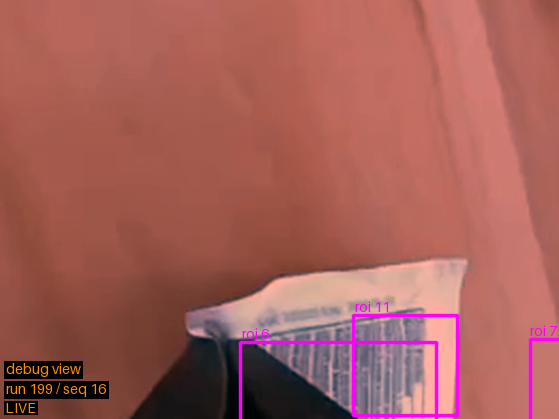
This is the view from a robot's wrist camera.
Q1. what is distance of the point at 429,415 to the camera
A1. 5.4 inches

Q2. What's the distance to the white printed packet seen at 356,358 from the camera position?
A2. 5.0 inches

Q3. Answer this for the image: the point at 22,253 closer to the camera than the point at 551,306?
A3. yes

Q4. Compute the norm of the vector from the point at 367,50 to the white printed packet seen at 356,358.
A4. 2.2 inches

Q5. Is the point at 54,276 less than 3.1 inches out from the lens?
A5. no

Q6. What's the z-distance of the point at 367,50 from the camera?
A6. 5.2 inches

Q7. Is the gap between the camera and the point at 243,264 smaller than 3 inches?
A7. no

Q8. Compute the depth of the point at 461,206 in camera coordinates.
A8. 5.5 inches

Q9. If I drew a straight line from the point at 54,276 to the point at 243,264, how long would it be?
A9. 1.4 inches

